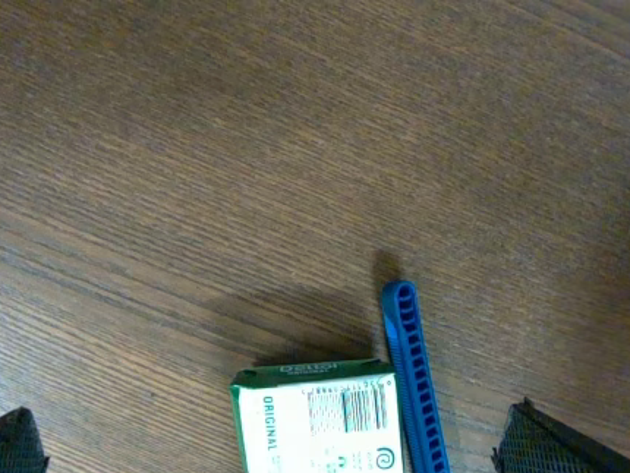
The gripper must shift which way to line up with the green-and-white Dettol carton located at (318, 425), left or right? Going by the photo, right.
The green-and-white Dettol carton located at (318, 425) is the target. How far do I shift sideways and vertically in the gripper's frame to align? It's 1.5cm to the right and 4.3cm down.
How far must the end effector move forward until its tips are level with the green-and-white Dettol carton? It's 4.5cm.
